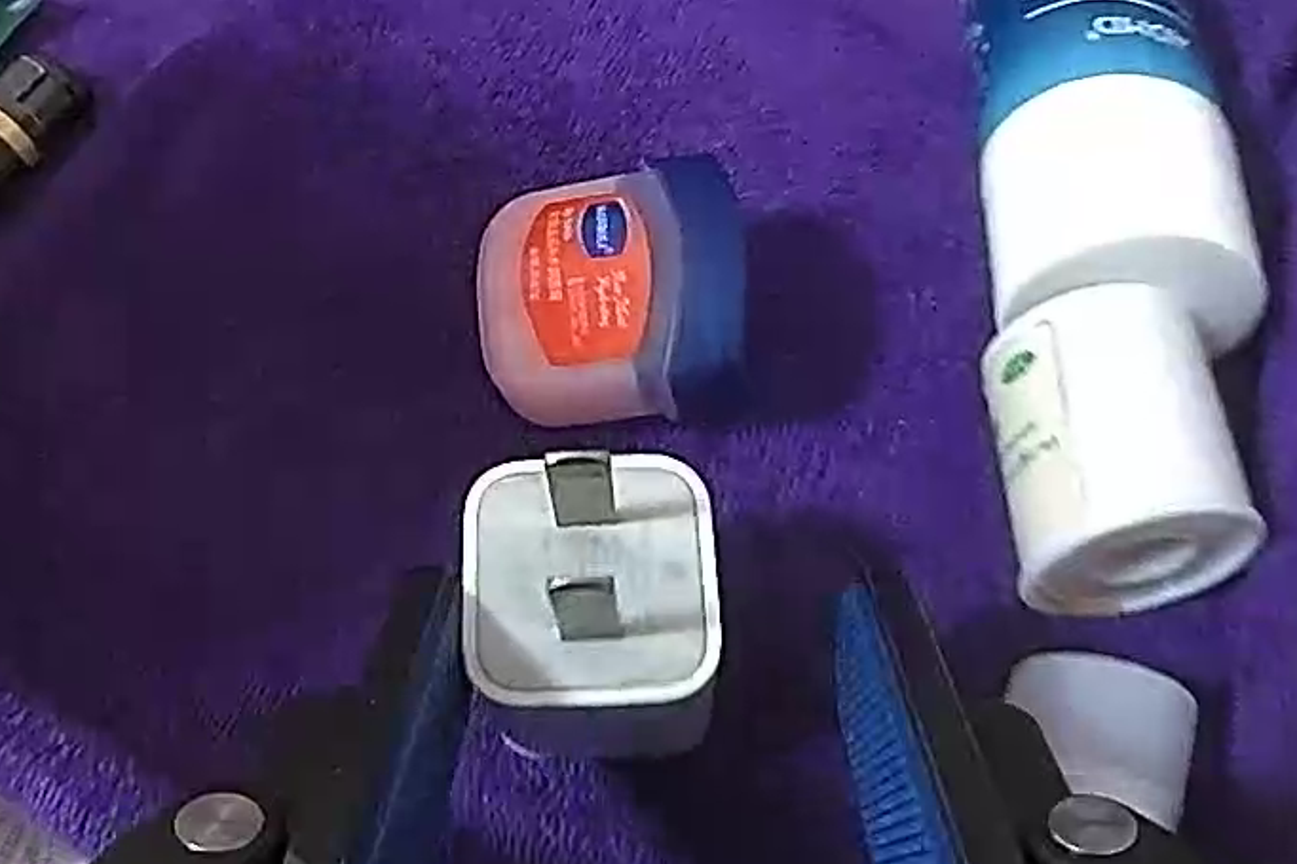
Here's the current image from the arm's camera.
<question>Seen in the photo, is the white charger plug positioned left or right of the small white bottle at pixel x=1106, y=454?</question>
<answer>Left.</answer>
<question>Which side of the image should the small white cap at pixel x=1098, y=720 move toward to become horizontally centred?</question>
<answer>Left.</answer>
<question>I'm trying to figure out the layout here. Is the white charger plug on the left or the right of the blue-white bottle at pixel x=1098, y=95 in the photo?</question>
<answer>Left.</answer>
<question>In this photo, which way must the blue-white bottle at pixel x=1098, y=95 travel vertically to reach the small white cap at pixel x=1098, y=720: up or down?</question>
<answer>Down.</answer>
<question>Horizontally, relative to the Vaseline jar, is the small white cap at pixel x=1098, y=720 left or right in the picture?</question>
<answer>Right.</answer>
<question>is a 0.07m opening between the fingers too small for the Vaseline jar? True or false?</question>
<answer>False.</answer>
